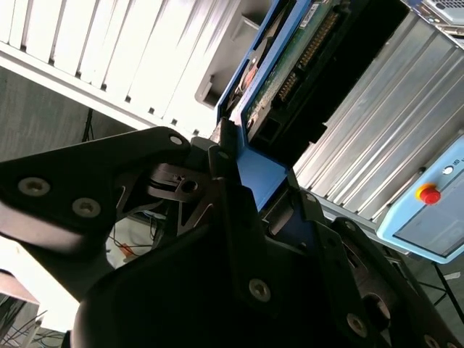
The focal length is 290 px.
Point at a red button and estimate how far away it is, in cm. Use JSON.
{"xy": [431, 196], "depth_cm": 48.3}
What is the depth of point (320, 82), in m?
0.113
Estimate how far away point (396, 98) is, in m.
0.458
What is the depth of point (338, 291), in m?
0.077
